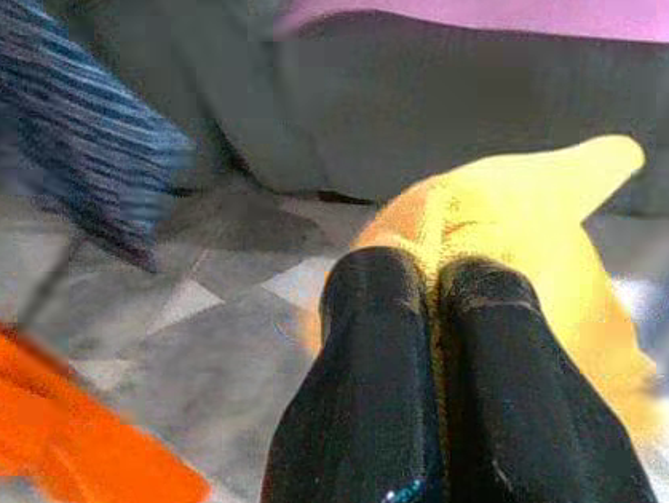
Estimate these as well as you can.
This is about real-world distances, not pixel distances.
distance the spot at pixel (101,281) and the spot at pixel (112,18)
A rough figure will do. 0.47 metres
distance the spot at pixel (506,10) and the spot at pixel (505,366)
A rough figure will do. 0.83 metres
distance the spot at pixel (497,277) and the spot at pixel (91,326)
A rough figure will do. 1.15 metres
